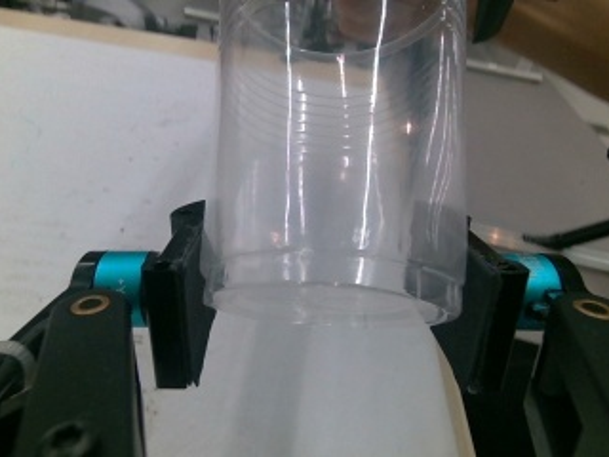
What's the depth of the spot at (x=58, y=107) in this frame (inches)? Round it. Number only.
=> 14
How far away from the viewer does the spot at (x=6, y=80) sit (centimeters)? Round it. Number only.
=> 38
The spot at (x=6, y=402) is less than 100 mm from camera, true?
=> Yes
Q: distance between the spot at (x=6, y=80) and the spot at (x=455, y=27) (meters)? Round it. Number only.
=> 0.44
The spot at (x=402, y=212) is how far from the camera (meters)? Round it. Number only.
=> 0.08
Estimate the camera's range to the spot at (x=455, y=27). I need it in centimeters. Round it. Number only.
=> 9
